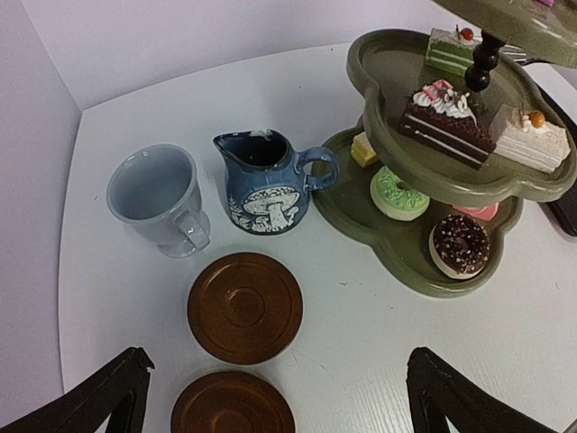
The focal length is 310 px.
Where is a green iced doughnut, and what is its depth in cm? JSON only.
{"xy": [395, 198], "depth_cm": 29.9}
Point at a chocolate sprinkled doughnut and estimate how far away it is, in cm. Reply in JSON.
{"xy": [460, 239], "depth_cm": 27.3}
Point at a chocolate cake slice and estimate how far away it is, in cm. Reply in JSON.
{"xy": [439, 119], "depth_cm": 18.4}
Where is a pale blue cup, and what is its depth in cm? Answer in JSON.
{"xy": [153, 193], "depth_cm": 28.6}
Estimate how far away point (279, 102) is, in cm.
43.7
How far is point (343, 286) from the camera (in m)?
0.289
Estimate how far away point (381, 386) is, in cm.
23.6
